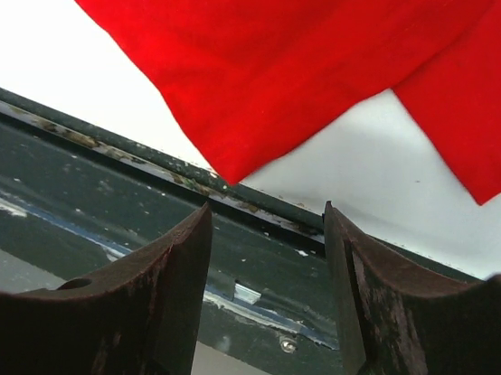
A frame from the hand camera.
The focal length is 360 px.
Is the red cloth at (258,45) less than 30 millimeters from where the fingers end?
nope

